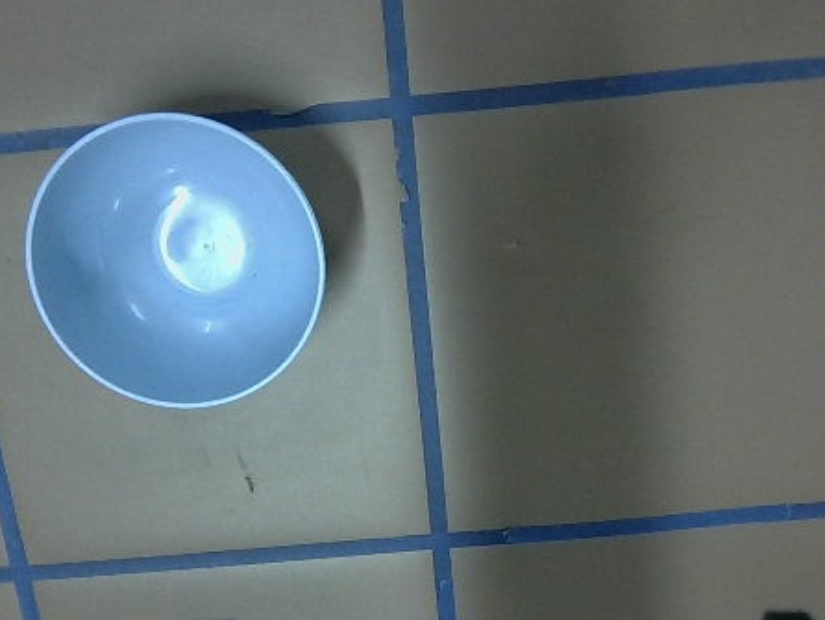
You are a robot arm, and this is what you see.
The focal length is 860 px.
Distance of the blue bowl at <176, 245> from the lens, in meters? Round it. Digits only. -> 0.44
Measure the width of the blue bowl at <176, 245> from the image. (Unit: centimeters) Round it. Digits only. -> 13
